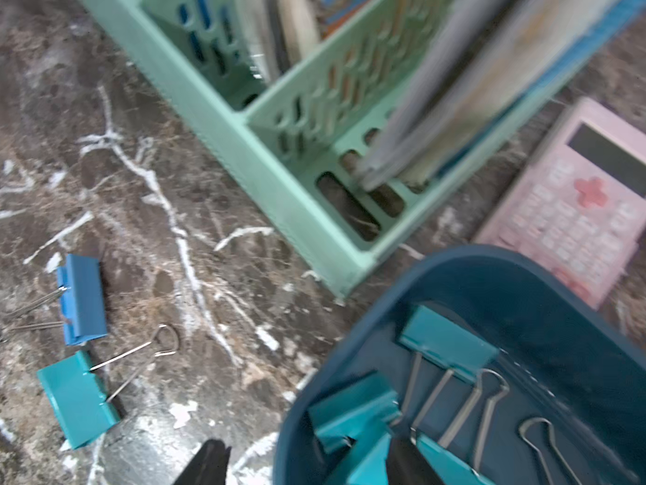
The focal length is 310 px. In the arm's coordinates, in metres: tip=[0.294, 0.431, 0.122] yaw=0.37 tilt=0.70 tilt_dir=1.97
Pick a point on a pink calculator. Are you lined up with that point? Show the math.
Pink calculator: pixel (598, 176)
Where the gripper would land if it went straight down: (307, 411)
Gap right in the picture: about 0.192 m
Gap up in the picture: about 0.139 m
Picture right, in the arm's axes = (cos(yaw), sin(yaw)) = (cos(0.37), sin(0.37)) = (0.932, 0.362)
Picture up, in the arm's axes = (-sin(yaw), cos(yaw)) = (-0.362, 0.932)
Move = gap right * picture right + gap up * picture up = 0.192 * (0.932, 0.362) + 0.139 * (-0.362, 0.932) = (0.129, 0.199) m
New position = tip + move = (0.294, 0.431) + (0.129, 0.199) = (0.423, 0.630) m
Distance to move = sqrt(0.129^2 + 0.199^2) = 0.237 m
Lined up (within 0.02 m)? 0.237 >= 0.02, so no
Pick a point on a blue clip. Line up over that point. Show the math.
Blue clip: pixel (341, 414)
Where the gripper would land if it went straight down: (307, 411)
Gap right in the picture: about 0.020 m
Gap up in the picture: about 0.000 m
Picture right, in the arm's axes = (cos(yaw), sin(yaw)) = (cos(0.37), sin(0.37)) = (0.932, 0.362)
Picture up, in the arm's axes = (-sin(yaw), cos(yaw)) = (-0.362, 0.932)
Move = gap right * picture right + gap up * picture up = 0.020 * (0.932, 0.362) + 0.000 * (-0.362, 0.932) = (0.019, 0.007) m
New position = tip + move = (0.294, 0.431) + (0.019, 0.007) = (0.313, 0.438) m
Distance to move = sqrt(0.019^2 + 0.007^2) = 0.02025 m
Lined up to begin with (within 0.02 m)? 0.02025 >= 0.02, so no
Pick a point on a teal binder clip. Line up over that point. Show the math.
Teal binder clip: pixel (87, 414)
Where the gripper would land if it went straight down: (307, 411)
Gap right in the picture: about -0.133 m
Gap up in the picture: about -0.004 m
Picture right, in the arm's axes = (cos(yaw), sin(yaw)) = (cos(0.37), sin(0.37)) = (0.932, 0.362)
Picture up, in the arm's axes = (-sin(yaw), cos(yaw)) = (-0.362, 0.932)
Move = gap right * picture right + gap up * picture up = -0.133 * (0.932, 0.362) + (-0.004) * (-0.362, 0.932) = (-0.123, -0.052) m
New position = tip + move = (0.294, 0.431) + (-0.123, -0.052) = (0.171, 0.379) m
Distance to move = sqrt((-0.123)^2 + (-0.052)^2) = 0.134 m
Lined up to begin with (within 0.02 m)? 0.134 >= 0.02, so no
